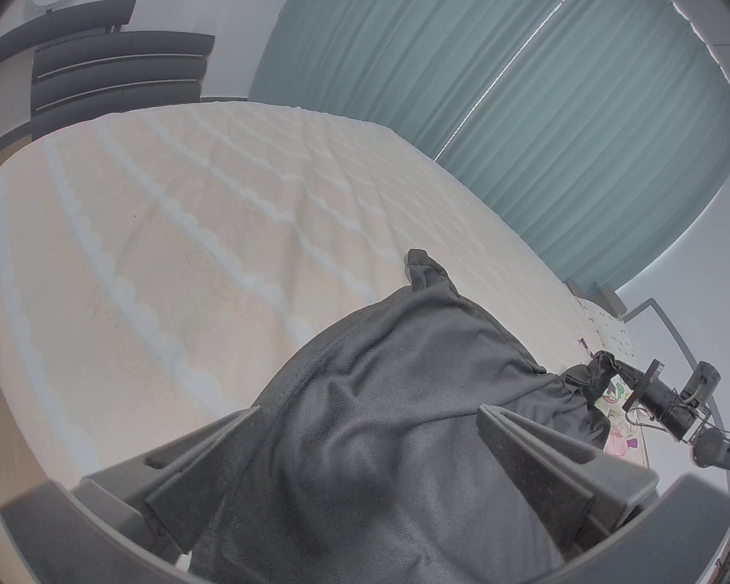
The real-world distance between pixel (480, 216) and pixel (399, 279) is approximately six hundred eighty-six millimetres.
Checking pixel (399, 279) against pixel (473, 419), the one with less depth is pixel (473, 419).
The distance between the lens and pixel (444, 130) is one thousand two hundred thirty-three millimetres.
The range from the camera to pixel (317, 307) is one hundred seventy-nine millimetres.
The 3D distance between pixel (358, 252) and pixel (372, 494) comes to two hundred thirteen millimetres.
